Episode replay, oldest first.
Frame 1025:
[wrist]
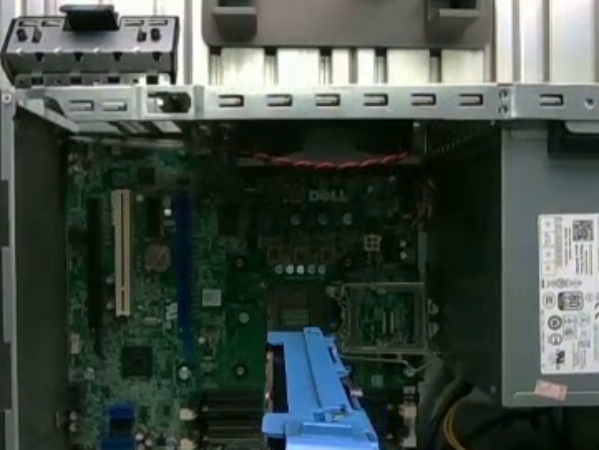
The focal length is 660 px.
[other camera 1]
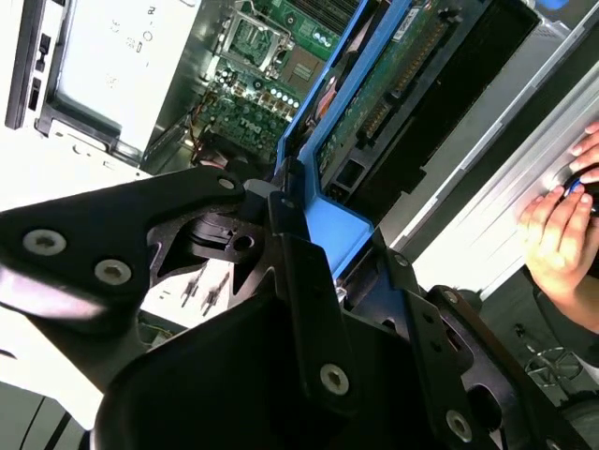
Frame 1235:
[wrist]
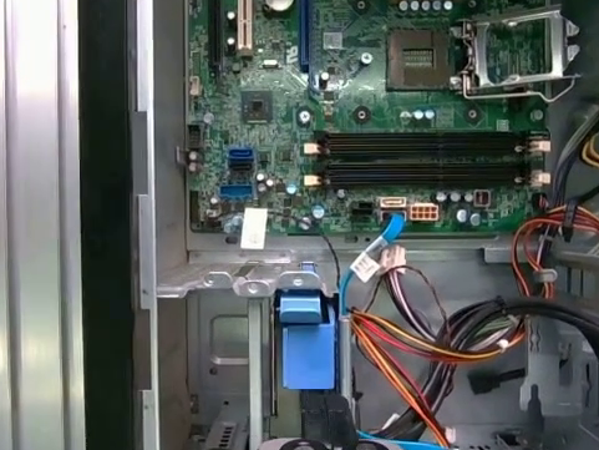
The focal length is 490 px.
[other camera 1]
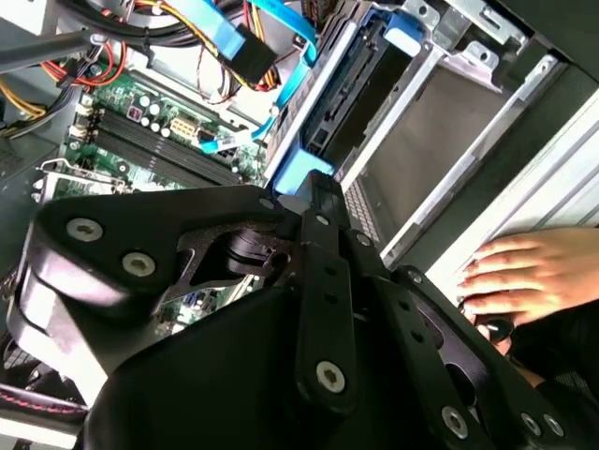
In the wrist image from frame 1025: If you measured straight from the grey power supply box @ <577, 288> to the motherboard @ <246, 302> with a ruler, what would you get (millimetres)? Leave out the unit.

218

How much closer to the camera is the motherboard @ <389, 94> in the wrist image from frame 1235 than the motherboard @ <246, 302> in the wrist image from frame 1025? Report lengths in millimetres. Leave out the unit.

116

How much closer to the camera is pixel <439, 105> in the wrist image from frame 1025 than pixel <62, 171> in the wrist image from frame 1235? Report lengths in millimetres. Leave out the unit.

56

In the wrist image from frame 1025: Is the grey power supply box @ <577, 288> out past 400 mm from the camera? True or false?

False.

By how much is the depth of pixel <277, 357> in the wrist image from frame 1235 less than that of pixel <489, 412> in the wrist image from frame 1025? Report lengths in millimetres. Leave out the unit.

268

